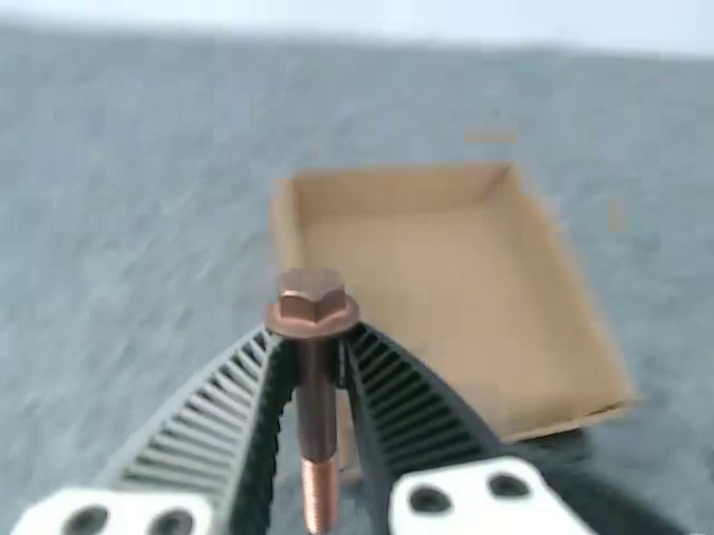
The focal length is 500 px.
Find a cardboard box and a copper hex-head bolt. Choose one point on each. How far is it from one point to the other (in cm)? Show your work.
Cardboard box: pixel (452, 261), depth ≈ 29.2 cm
Copper hex-head bolt: pixel (314, 311), depth ≈ 10.5 cm
Gap across the image ≈ 6.7 cm
Depth gap = 29.2 − 10.5 = 18.7 cm
Distance = √(gap across the image² + depth gap²) = √(6.7² + 18.7²) = 19.9 cm
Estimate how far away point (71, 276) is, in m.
0.250
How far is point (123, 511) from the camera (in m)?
0.069
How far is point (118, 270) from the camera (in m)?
0.254
